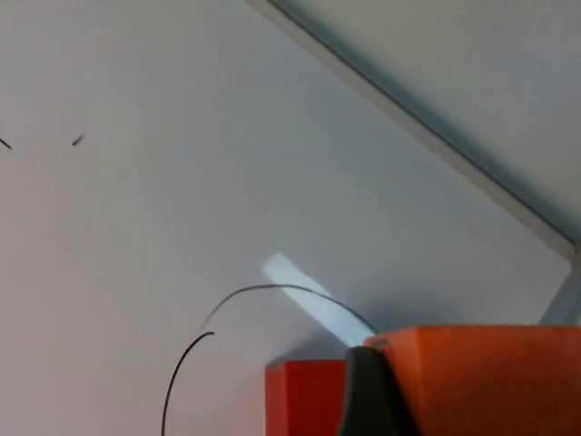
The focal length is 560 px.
At what distance from the camera does the resting cube appear (inches)? Write 'can't see it' for anything that's not in the picture. -> 8.8 in
